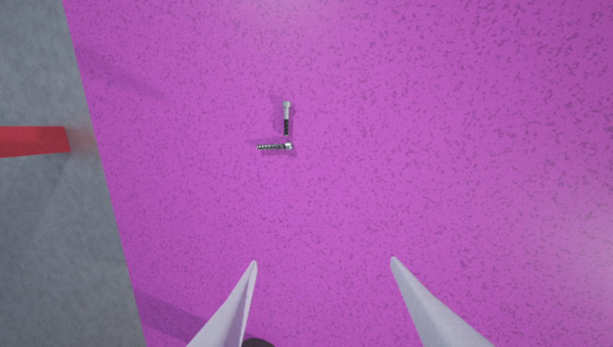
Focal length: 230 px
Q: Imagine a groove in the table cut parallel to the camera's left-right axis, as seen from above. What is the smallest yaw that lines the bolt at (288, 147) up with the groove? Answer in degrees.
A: Roughly 3 degrees.
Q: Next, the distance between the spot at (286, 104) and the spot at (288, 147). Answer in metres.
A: Roughly 0.053 metres.
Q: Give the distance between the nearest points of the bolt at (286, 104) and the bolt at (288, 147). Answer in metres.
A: Roughly 0.007 metres.
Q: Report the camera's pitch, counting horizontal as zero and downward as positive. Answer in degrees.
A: Roughly 71 degrees.
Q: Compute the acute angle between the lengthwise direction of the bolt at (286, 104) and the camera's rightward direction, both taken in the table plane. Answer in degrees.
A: Roughly 87 degrees.
